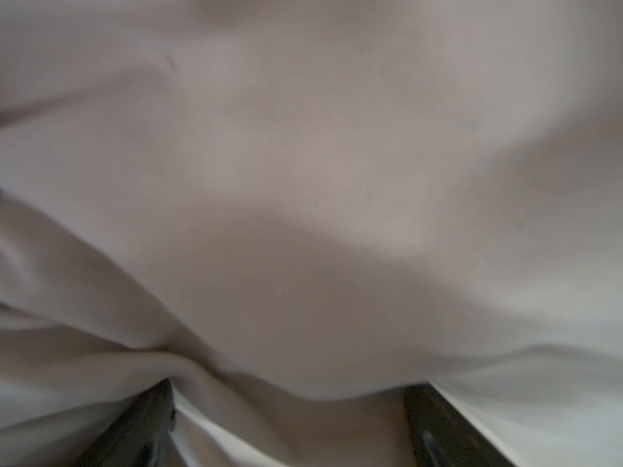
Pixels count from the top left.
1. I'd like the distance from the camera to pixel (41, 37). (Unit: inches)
2.3
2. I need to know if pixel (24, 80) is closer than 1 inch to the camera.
no
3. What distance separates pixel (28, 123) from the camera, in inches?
2.4
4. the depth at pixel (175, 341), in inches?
3.3
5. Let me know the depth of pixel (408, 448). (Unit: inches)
3.7
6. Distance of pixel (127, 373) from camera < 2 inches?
no
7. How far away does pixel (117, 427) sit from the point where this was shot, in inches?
2.6
